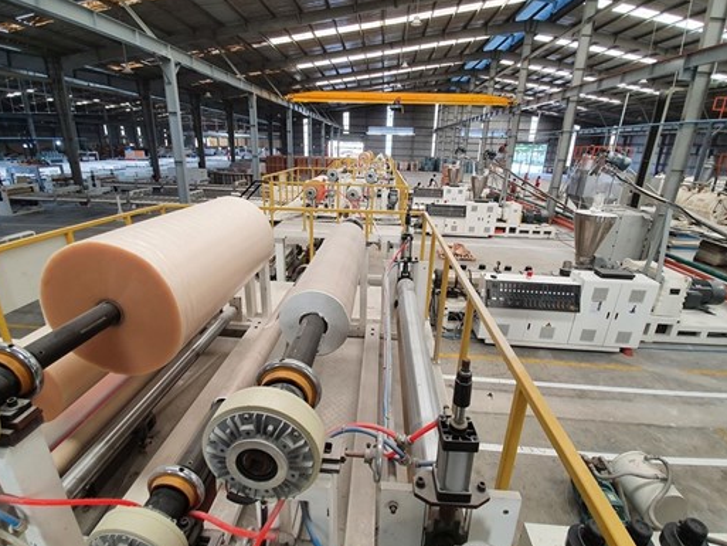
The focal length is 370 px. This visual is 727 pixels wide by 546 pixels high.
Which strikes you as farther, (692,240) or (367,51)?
(367,51)

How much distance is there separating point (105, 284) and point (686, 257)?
13.1 metres

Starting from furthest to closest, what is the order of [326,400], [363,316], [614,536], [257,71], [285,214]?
[257,71], [285,214], [363,316], [326,400], [614,536]

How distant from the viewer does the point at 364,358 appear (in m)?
3.29

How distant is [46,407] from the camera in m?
2.00

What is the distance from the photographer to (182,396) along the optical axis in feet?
9.86

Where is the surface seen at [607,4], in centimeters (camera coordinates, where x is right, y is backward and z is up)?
(835, -1271, 922)

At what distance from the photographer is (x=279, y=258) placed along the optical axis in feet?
22.2

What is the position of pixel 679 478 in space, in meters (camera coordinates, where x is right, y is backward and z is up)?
(3.47, -4.26, -2.25)

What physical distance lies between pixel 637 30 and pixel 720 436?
1675 cm

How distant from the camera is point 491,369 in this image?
19.8 feet

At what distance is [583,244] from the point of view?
684 centimetres

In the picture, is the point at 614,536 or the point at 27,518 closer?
the point at 614,536

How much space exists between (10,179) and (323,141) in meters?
23.7

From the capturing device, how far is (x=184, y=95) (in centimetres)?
2592

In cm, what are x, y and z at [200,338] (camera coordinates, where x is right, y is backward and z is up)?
(-141, -320, -56)

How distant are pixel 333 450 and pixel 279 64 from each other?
20.0 m

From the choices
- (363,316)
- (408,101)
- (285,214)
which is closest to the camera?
(363,316)

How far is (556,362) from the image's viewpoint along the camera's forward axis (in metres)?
6.35

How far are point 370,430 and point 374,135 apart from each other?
1566 inches

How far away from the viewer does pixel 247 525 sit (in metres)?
2.06

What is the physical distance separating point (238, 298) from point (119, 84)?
21819 mm

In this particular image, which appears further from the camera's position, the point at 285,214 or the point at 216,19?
the point at 216,19
